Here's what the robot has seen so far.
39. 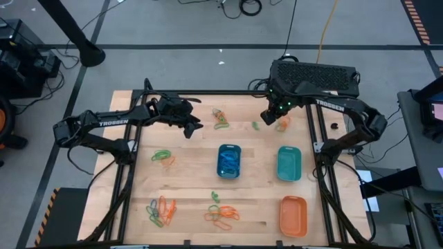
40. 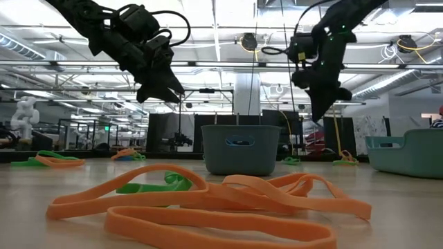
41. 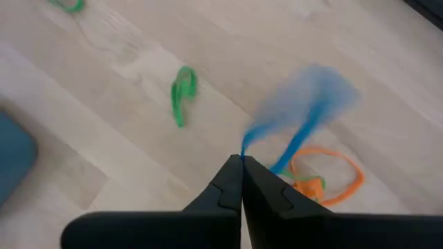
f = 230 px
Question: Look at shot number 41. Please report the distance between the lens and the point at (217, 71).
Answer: 8 in

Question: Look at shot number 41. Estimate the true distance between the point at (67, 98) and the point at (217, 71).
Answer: 6 in

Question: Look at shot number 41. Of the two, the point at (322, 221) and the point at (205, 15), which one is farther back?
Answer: The point at (205, 15)

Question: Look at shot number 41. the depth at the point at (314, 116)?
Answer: 8 in

